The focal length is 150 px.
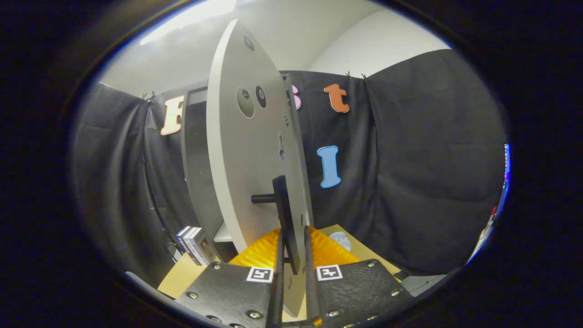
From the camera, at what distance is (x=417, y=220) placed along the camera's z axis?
0.203 metres

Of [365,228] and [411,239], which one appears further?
[365,228]

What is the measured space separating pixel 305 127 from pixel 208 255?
0.979 feet

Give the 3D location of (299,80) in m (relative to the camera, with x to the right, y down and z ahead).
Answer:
(0.008, -0.198, 0.239)

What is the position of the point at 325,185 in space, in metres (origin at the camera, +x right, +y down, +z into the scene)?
(0.056, 0.033, 0.273)

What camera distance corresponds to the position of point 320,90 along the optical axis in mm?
249

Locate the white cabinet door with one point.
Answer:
(241, 159)

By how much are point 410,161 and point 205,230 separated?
1.086ft

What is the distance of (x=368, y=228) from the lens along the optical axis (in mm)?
311

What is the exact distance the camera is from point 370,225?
0.310 m

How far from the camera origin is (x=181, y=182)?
0.237 meters

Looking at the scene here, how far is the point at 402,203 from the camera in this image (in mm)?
241

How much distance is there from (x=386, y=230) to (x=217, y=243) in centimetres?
34.1

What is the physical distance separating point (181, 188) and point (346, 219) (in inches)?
14.03

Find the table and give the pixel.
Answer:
(182,275)

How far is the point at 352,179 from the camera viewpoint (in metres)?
0.285

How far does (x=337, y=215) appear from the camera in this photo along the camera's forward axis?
0.286 meters

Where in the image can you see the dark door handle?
(284, 218)

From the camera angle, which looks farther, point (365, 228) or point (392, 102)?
point (365, 228)
